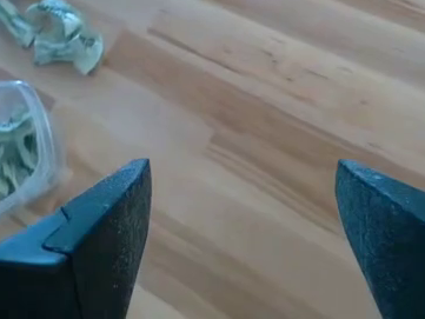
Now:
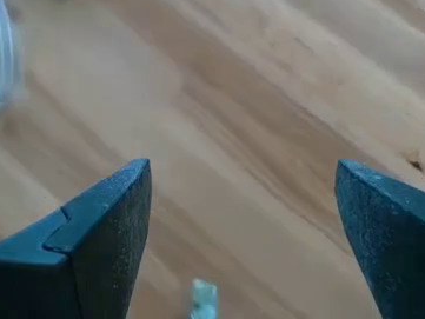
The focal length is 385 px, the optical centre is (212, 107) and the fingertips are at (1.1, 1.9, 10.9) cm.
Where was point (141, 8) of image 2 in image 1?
[160, 72]
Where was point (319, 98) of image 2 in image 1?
[344, 121]
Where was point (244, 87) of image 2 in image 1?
[268, 126]
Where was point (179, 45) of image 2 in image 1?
[200, 98]
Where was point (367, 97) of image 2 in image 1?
[392, 111]
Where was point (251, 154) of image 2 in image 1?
[286, 188]
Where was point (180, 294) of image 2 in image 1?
out of view
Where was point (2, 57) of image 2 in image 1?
[44, 143]
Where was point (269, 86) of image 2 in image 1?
[292, 120]
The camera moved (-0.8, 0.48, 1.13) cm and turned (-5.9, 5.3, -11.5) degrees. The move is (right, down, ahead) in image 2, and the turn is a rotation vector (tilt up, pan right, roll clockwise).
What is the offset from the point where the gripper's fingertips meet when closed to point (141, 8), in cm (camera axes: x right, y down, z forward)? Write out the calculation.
Match in image 1: (160, 72)
Lens distortion: small
Corrected for the turn = (160, 72) rotated by (5.9, -5.3, 11.5) degrees = (135, 17)
Parallax in y = 17 - 8 = 9 px, too small to triangulate
Depth ~ 30.0 cm
Right of the camera = (x - centre x) * depth / focal length = (141 - 212) * 30.0 / 385 = -5.5 cm
Down from the camera = (y - centre y) * depth / focal length = (8 - 107) * 30.0 / 385 = -7.7 cm
From the fingertips = (right, down, depth) - fingertips = (-5.5, -7.7, 30.0) - (1.1, 1.9, 10.9) = (-6.6, -9.6, 19.1) cm
Between the fingers? no
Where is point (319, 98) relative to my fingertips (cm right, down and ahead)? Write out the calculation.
Match in image 1: (344, 121)
Lens distortion: small
Corrected for the turn = (344, 121) rotated by (5.9, -5.3, 11.5) degrees = (304, 104)
Parallax in x = 304 - 319 = -15 px
Pixels from centre = 304 - 212 = 92 px
Depth = (focal length * move right - pixels from centre * move ahead) / parallax = (385 * (-0.8) - 92 * 1.13) / (-15) = (-308 - 103.96) / (-15) = -411.96 / (-15) = 27.5 cm
Right of the camera = (x - centre x) * depth / focal length = (319 - 212) * 27.5 / 385 = 7.6 cm
Down from the camera = (y - centre y) * depth / focal length = (98 - 107) * 27.5 / 385 = -0.6 cm
From the fingertips = (right, down, depth) - fingertips = (7.6, -0.6, 27.5) - (1.1, 1.9, 10.9) = (6.5, -2.5, 16.6) cm
Between the fingers? no
